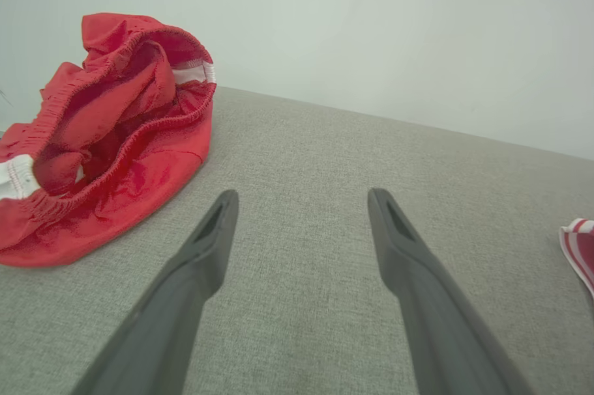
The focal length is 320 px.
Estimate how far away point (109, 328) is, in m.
0.17
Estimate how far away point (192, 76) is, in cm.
28.5
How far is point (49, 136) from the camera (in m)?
0.18
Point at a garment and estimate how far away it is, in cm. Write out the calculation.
Pixel: (83, 168)
Opposite edges: (5, 263), (187, 34)
Apparent size = √((187 − 5)² + (263 − 34)²) = 293 px
Actual size ≈ 20.3 cm
Depth = focal length × actual size ÷ apparent size = 320 × 20.3 ÷ 293 = 22.2 cm
